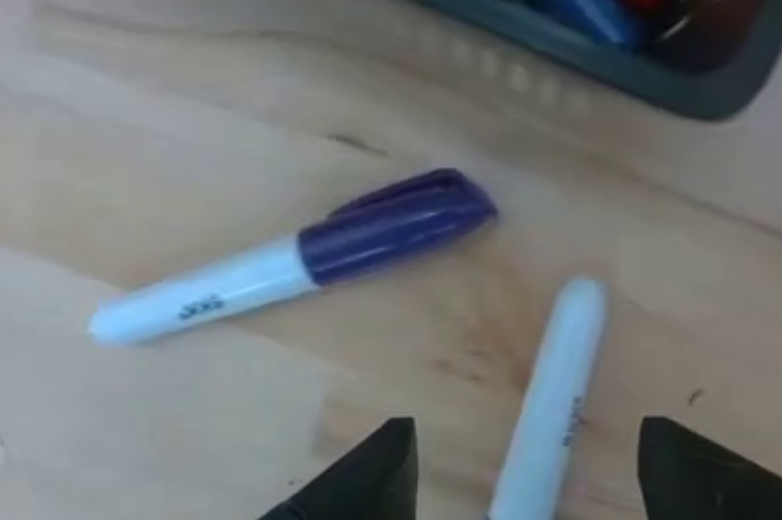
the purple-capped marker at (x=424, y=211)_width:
0.012 m
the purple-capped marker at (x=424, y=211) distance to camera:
0.126 m
